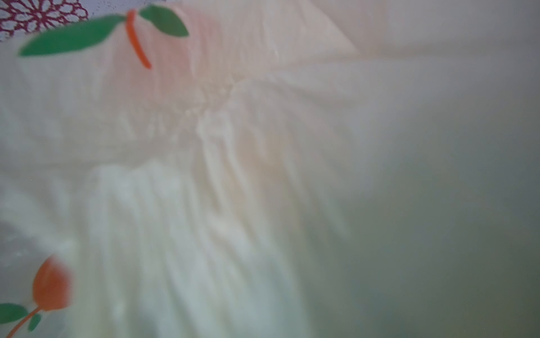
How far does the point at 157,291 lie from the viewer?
15.7 centimetres

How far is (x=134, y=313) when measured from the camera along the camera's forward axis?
0.148m

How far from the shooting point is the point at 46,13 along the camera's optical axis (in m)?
0.395

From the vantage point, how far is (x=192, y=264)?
0.163 m

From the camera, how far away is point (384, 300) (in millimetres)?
144

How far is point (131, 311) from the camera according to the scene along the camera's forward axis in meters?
0.149

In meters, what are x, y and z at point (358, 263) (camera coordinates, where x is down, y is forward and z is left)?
(0.076, 0.155, -0.074)

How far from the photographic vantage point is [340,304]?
143 mm

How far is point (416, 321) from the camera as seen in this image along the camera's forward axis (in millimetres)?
136

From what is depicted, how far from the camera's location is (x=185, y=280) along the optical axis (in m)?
0.084
